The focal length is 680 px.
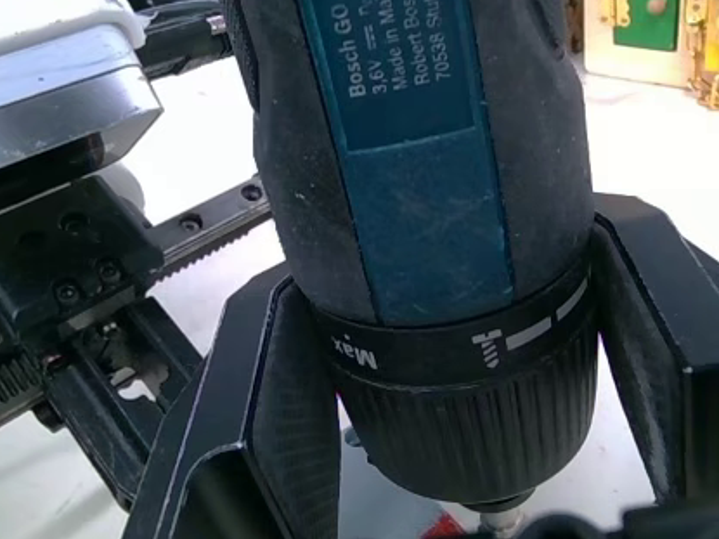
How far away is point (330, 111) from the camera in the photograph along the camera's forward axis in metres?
0.063

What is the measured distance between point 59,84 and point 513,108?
8.0 cm

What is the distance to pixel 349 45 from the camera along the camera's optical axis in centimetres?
6.0

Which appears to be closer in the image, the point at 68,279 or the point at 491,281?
the point at 491,281

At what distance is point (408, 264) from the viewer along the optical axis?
0.228 feet

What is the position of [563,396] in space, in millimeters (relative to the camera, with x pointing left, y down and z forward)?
(-25, 15, 82)

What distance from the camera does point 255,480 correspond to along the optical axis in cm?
6.4

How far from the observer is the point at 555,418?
0.275 ft

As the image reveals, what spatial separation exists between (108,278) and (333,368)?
71 millimetres

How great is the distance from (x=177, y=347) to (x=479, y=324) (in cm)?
8.5

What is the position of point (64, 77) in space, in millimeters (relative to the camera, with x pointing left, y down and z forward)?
(48, -31, 110)

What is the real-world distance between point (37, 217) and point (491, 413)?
10.1cm

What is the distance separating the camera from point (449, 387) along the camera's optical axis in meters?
0.077

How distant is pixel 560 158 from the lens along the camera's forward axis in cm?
6.8

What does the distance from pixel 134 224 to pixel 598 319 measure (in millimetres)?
100

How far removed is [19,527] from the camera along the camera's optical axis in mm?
198

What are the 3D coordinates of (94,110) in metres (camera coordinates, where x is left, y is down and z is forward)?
(0.044, -0.027, 0.114)

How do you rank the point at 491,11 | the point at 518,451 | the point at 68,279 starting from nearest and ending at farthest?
the point at 491,11 < the point at 518,451 < the point at 68,279

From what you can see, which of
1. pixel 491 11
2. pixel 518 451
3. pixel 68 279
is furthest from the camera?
pixel 68 279

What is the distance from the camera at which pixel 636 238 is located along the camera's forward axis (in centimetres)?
7.4

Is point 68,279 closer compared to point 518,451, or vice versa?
point 518,451

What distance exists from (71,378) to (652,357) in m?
0.107
